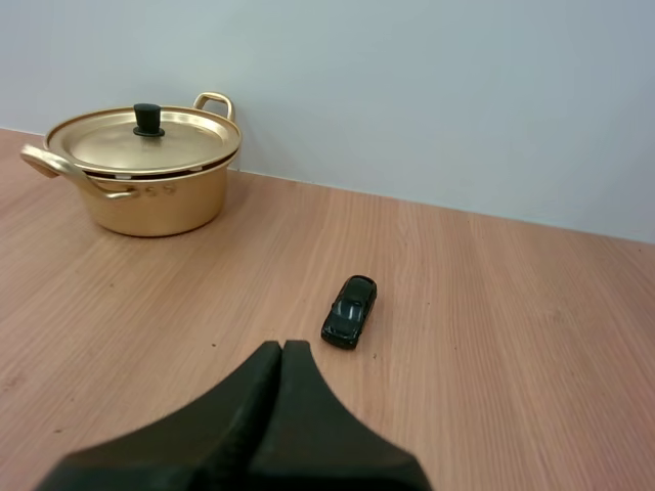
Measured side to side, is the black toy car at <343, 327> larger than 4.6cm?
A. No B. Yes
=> A
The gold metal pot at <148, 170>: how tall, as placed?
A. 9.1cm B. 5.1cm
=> A
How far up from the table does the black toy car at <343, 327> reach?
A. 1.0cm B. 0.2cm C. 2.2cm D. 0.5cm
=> C
